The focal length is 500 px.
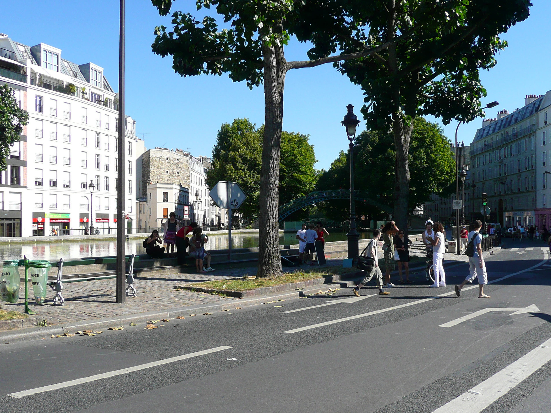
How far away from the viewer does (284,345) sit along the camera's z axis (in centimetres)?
670

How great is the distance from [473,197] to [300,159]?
78.0ft

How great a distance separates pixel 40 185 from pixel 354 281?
53.3m

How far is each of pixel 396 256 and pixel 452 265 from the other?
8280 mm

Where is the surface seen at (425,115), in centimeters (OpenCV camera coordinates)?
(644, -393, 2155)

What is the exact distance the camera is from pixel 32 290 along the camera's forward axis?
35.8ft

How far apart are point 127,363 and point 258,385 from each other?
1802 mm

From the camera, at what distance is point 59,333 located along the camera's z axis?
7673mm

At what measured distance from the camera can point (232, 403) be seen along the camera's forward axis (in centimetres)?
444

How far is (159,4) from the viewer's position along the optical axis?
12.4 m

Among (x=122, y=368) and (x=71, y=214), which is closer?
(x=122, y=368)

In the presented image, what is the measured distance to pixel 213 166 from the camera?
68.3 meters

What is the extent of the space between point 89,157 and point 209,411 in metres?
65.6

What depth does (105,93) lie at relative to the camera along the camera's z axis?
72544mm

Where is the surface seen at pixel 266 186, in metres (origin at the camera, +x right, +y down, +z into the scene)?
(-0.23, -0.51, 12.95)

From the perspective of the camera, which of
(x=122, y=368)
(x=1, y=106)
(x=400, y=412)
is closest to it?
(x=400, y=412)

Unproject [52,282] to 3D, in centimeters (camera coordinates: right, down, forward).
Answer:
(-439, 151, 999)

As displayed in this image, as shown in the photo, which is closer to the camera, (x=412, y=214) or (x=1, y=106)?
(x=1, y=106)

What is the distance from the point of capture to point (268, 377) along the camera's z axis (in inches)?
206

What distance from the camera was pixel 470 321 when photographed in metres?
8.27

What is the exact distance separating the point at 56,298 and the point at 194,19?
755 cm

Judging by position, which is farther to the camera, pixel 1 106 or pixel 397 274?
pixel 1 106

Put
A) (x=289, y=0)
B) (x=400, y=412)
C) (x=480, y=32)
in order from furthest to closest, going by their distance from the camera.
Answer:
(x=480, y=32)
(x=289, y=0)
(x=400, y=412)
